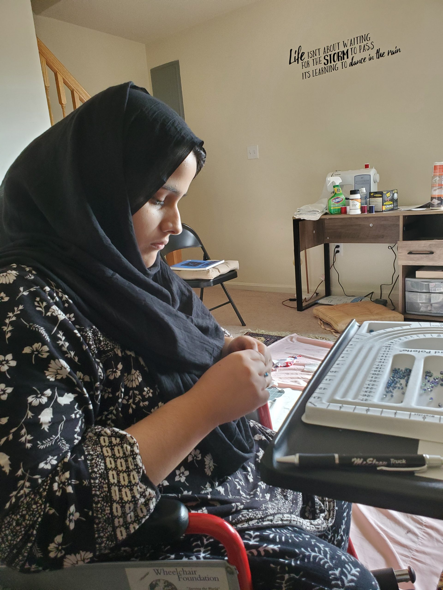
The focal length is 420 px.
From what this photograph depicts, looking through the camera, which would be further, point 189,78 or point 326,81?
point 189,78

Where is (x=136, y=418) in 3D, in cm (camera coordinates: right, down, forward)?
(-13, 19, 64)

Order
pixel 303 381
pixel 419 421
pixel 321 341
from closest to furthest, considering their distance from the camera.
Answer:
pixel 419 421 < pixel 303 381 < pixel 321 341

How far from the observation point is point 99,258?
26.1 inches

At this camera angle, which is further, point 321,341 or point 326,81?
point 326,81

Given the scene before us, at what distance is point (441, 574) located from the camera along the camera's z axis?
3.35ft

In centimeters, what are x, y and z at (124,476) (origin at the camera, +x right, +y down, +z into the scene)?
(-12, 22, 51)

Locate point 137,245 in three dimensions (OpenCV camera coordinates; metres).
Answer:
(-0.14, -0.09, 0.72)

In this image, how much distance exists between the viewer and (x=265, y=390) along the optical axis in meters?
0.65

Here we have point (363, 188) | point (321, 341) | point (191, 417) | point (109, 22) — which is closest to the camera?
point (191, 417)

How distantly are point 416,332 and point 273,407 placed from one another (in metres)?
1.05

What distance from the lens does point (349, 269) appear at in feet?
11.6

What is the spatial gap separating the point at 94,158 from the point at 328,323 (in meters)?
2.43

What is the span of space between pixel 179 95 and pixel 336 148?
1783mm

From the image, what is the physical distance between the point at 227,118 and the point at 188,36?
0.87 meters

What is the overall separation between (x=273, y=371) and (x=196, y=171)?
4.81 feet

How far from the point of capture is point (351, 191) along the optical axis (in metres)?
2.88

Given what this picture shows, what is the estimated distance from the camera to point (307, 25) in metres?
3.25

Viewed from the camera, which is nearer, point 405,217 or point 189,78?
point 405,217

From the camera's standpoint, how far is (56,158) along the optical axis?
68cm

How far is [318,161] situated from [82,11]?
2.29 meters

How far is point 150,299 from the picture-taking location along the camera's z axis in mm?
701

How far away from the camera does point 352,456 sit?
437 mm
